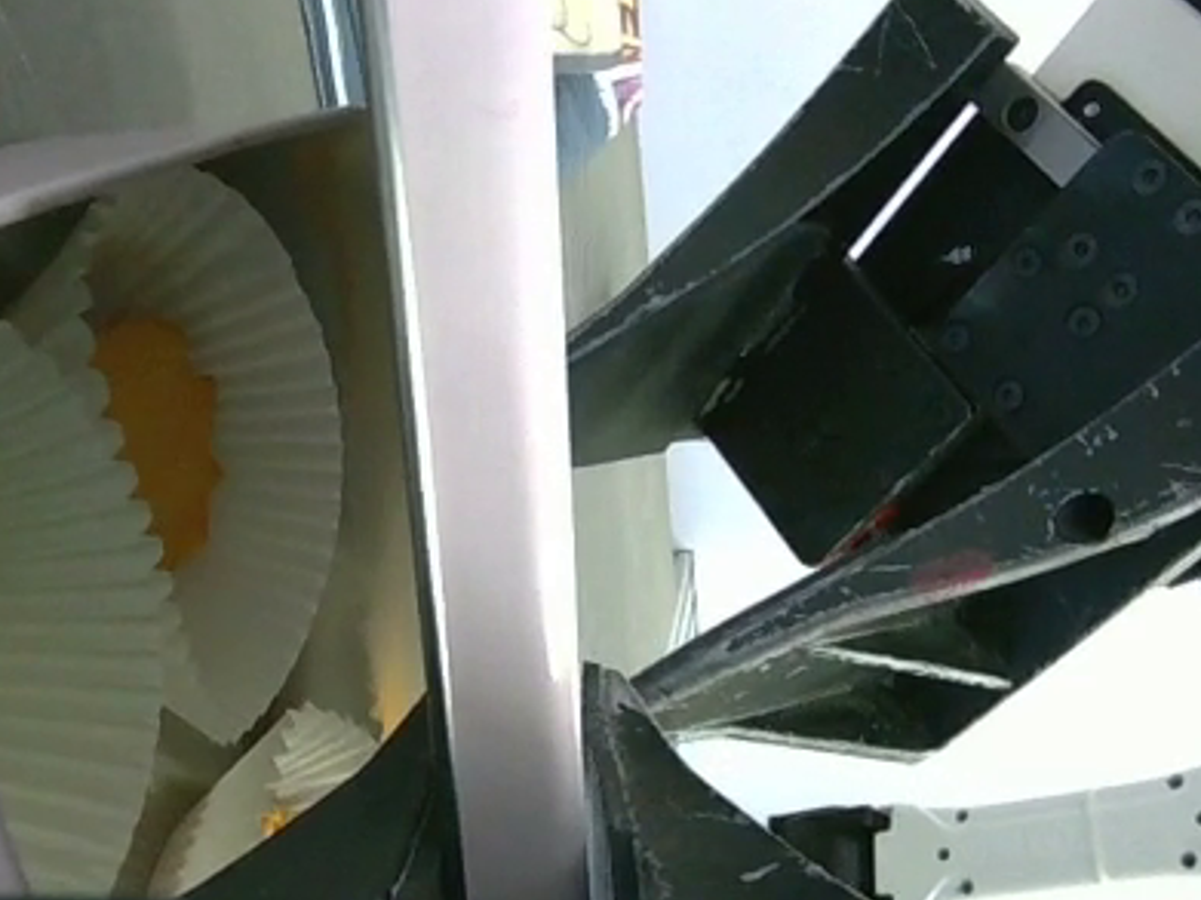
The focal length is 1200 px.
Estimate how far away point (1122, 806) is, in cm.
55.0
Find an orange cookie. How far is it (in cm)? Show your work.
Pixel: (161, 419)
Edge pixels: (131, 317), (210, 527)
Size in pixels = sqrt((210 - 131)^2 + (527 - 317)^2) = 224 px
Physical size: about 3.5 cm
Distance = focal length * physical size / size in pixels = 1200 * 3.5 / 224 = 18.8 cm
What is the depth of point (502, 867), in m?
0.09
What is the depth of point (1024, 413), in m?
0.21
